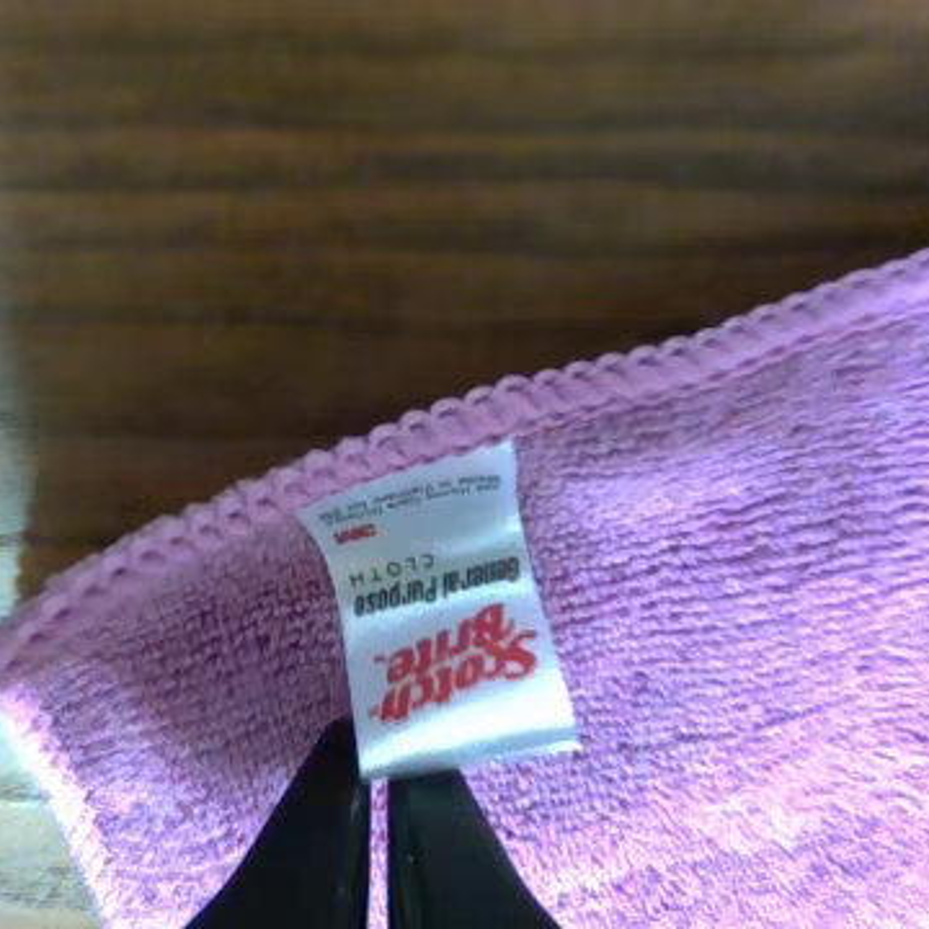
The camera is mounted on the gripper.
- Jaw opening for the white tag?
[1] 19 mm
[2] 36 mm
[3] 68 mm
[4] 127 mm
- 1
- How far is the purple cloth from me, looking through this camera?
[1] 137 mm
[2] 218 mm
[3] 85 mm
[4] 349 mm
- 3
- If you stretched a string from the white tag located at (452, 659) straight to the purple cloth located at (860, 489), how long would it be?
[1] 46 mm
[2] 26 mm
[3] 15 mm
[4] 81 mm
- 1
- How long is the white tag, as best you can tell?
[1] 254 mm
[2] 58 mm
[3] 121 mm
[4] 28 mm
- 4
